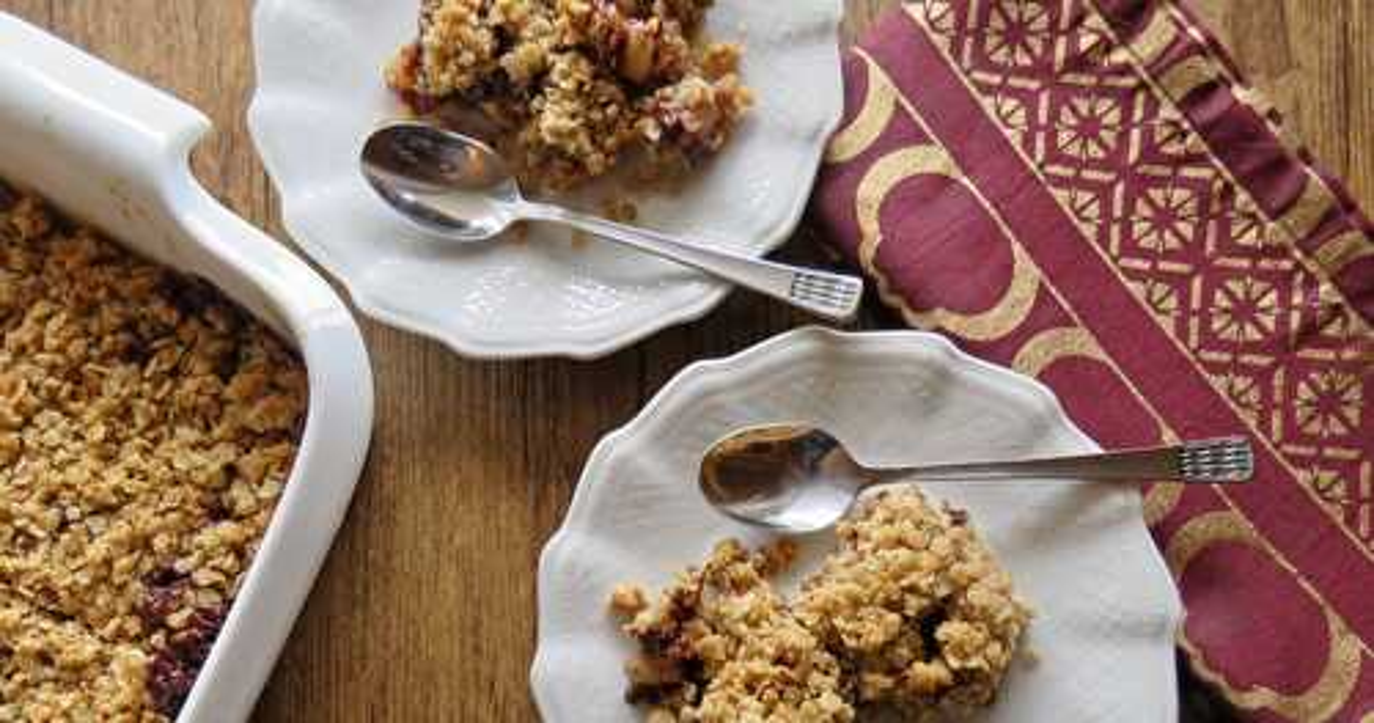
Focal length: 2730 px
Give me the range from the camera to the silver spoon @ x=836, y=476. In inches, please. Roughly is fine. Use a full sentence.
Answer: The camera is separated from the silver spoon @ x=836, y=476 by 27 inches.
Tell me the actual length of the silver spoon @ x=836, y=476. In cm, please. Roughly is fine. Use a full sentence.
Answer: The span of the silver spoon @ x=836, y=476 along its longest direction is 14 centimetres.
